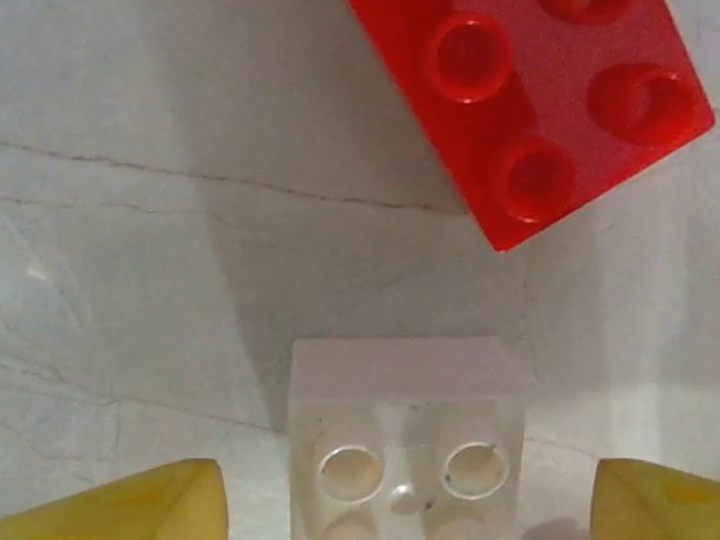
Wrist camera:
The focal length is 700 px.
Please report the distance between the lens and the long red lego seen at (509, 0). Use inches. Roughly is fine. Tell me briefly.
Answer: Somewhere near 3 in.
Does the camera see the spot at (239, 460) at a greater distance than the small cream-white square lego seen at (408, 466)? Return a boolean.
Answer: True
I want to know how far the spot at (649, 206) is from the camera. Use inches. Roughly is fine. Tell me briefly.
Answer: 4 in from the camera.
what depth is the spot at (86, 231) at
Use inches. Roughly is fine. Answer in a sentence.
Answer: It's about 4 in away.
